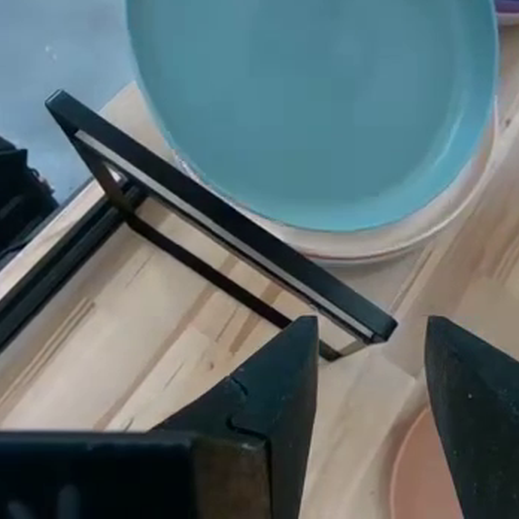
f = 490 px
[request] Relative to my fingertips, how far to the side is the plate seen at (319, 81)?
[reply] Around 1.8 cm left.
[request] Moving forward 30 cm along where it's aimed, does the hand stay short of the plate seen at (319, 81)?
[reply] Nope
